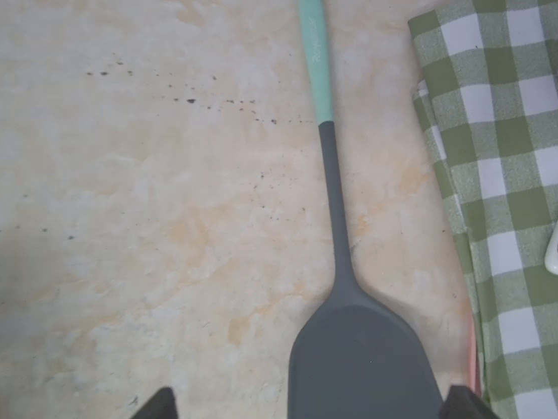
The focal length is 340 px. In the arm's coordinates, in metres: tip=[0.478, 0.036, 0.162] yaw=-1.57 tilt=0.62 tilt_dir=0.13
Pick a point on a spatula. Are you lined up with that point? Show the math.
Spatula: at (360, 377)
Going straight down, the gripper lands at: (335, 312)
Error right in the image ≈ 0.016 m
Error up in the image ≈ -0.035 m
Image right, in the arm's axes = (cos(yaw), sin(yaw)) = (cos(-1.57), sin(-1.57)) = (0.001, -1.000)
Image up, in the arm's axes = (-sin(yaw), cos(yaw)) = (1.000, 0.001)
Move = error right × image right + error up × image up = 0.016 × (0.001, -1.000) + (-0.035) × (1.000, 0.001) = (-0.035, -0.016) m
New position = tip + move = (0.478, 0.036) + (-0.035, -0.016) = (0.443, 0.020) m
Length of the move = √((-0.035)² + (-0.016)²) = 0.038 m
Lined up (within 0.02 m)? 0.038 ≥ 0.02, so no
